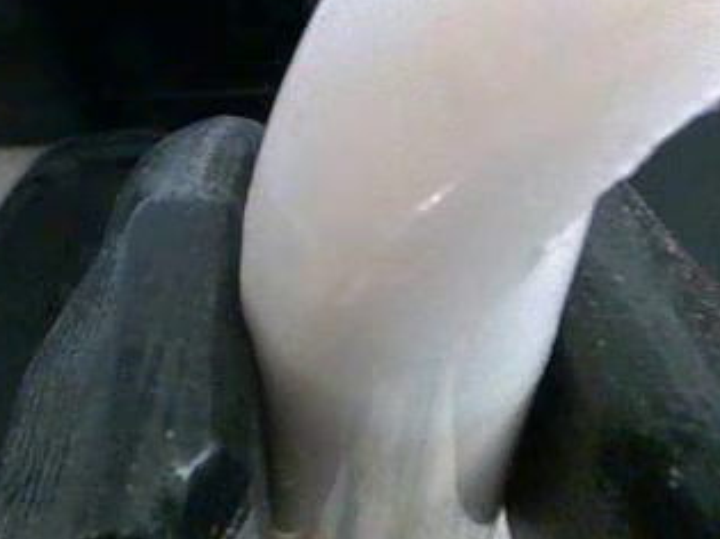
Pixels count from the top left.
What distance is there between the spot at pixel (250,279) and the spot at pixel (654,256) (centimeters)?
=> Straight line: 2.9 cm.
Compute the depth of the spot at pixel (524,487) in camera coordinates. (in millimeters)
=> The depth is 75 mm.
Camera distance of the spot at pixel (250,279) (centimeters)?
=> It's roughly 6.5 cm from the lens.
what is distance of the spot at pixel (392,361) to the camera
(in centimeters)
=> 6.2 cm from the camera.
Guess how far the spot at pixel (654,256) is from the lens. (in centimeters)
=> Approximately 6.9 cm.
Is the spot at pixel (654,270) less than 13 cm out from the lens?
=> Yes.
